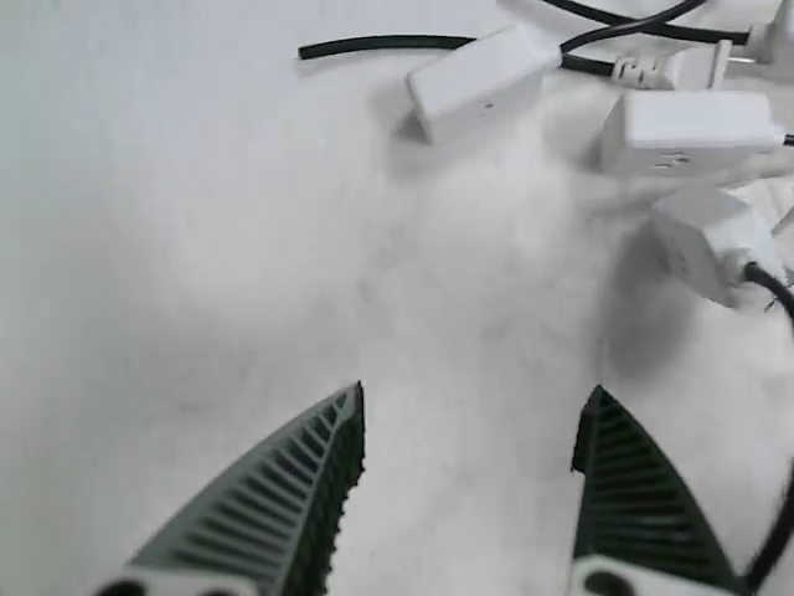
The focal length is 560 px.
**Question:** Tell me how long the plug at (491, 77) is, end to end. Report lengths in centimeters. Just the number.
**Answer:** 5

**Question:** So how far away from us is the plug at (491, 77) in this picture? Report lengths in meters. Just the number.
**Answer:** 0.19

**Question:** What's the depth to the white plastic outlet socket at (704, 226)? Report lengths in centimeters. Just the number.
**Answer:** 15

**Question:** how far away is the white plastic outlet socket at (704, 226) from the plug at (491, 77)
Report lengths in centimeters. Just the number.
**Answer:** 8

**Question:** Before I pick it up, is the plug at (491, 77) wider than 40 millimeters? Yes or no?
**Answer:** no

